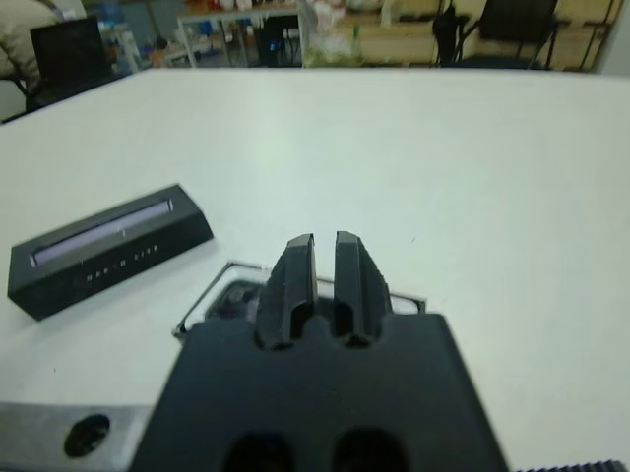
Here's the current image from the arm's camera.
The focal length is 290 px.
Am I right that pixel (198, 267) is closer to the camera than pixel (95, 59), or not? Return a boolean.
True
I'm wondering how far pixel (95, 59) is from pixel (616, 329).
About 84.2 inches
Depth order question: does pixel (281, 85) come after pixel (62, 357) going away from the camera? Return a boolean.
True
